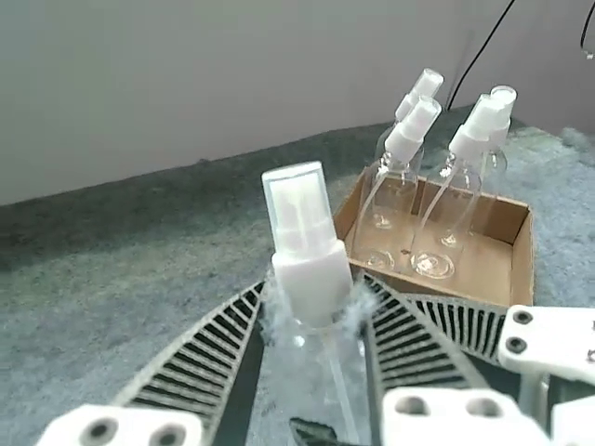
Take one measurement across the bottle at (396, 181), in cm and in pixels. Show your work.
Actual size ≈ 4.2 cm
Edges: (364, 174), (417, 186)
Size in pixels = sqrt((417 - 364)^2 + (186 - 174)^2) = 54 px
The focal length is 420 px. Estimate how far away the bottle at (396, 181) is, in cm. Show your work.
Distance from the camera = focal length * actual size / size in pixels = 420 * 4.2 / 54 = 32.7 cm
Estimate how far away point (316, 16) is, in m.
0.48
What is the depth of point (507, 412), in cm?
7.3
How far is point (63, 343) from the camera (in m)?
0.29
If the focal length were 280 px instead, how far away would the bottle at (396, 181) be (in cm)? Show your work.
Distance from the camera = focal length * actual size / size in pixels = 280 * 4.2 / 54 = 21.8 cm
